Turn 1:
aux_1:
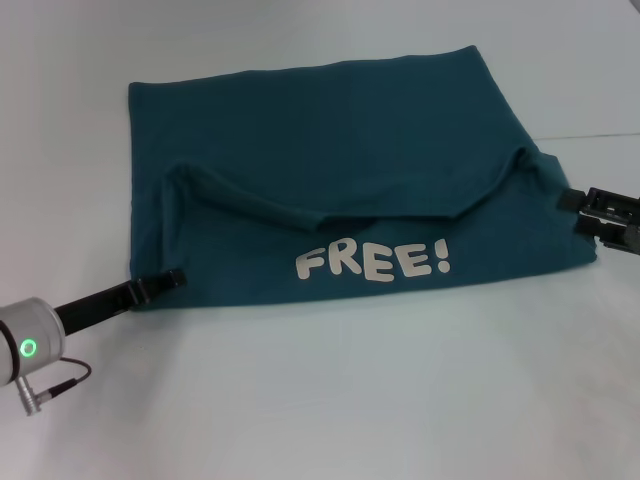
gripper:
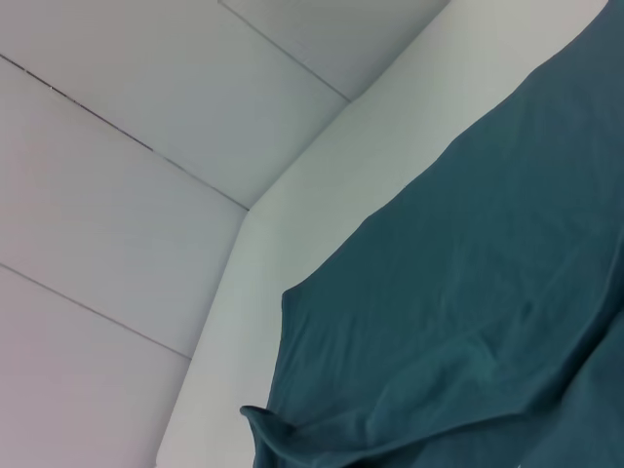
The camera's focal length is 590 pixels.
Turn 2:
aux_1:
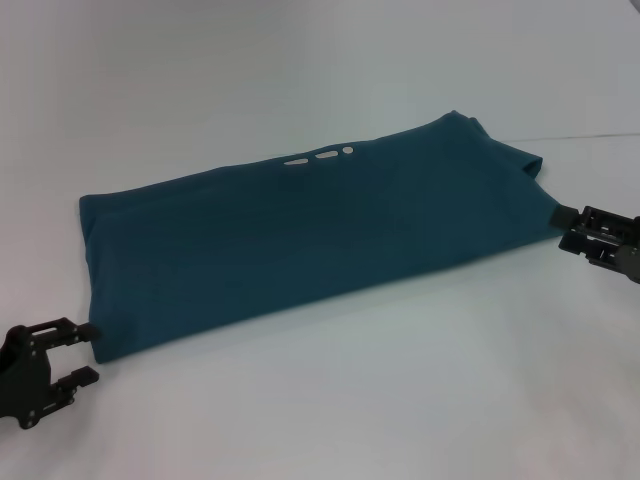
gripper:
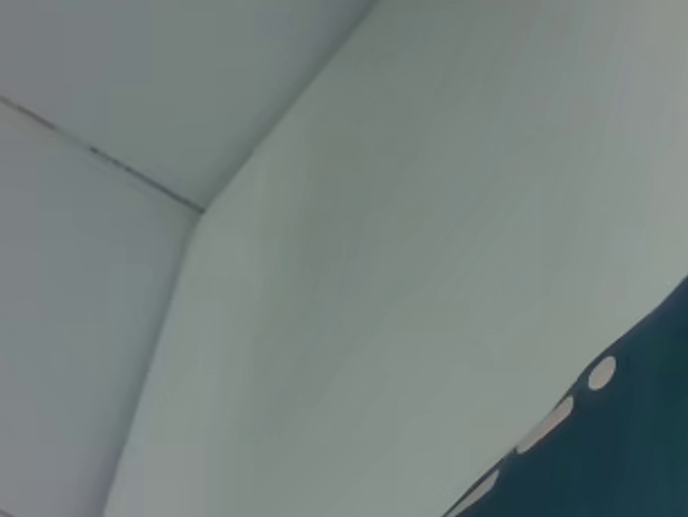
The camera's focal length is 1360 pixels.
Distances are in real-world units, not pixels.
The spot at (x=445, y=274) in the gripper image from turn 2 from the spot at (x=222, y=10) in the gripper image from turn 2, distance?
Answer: roughly 20.5 inches
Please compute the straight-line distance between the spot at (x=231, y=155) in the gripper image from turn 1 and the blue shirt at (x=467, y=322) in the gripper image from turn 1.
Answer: roughly 33.8 inches
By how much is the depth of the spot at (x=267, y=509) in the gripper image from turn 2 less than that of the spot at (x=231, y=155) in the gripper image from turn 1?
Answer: 17.5 inches
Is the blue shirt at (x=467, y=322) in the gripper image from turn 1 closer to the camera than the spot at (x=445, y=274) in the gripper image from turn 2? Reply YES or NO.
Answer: YES
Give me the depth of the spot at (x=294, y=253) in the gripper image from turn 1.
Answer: roughly 35.4 inches
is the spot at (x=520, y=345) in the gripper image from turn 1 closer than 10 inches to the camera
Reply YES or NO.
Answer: NO
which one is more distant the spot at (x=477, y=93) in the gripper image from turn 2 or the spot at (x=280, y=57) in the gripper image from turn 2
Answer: the spot at (x=280, y=57) in the gripper image from turn 2
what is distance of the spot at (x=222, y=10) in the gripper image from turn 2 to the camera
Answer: roughly 46.0 inches
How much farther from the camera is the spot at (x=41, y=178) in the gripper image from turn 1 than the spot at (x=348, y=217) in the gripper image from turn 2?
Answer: 6.7 inches
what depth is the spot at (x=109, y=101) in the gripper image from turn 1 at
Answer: roughly 45.8 inches
